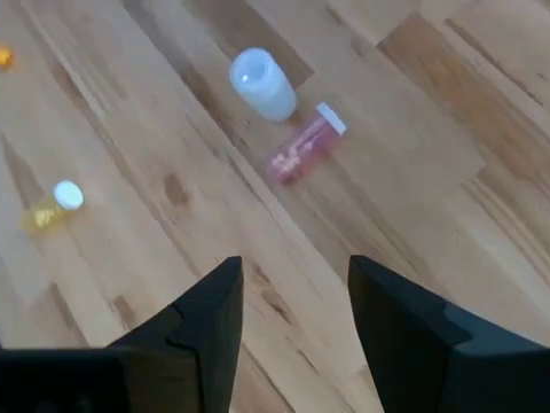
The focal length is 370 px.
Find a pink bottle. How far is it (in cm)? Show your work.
Location: (306, 147)
Edge pixels: (274, 181), (336, 114)
Size in the image = sqrt((336 - 274)**2 + (181 - 114)**2) = 91 px
Actual size ~ 7.0 cm
Distance from the camera = focal length * actual size / size in the image = 370 * 7.0 / 91 = 28.5 cm
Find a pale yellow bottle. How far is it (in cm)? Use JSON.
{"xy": [61, 202], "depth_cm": 34.7}
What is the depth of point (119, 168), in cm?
34.8
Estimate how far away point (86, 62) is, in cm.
37.5
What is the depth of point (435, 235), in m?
0.259
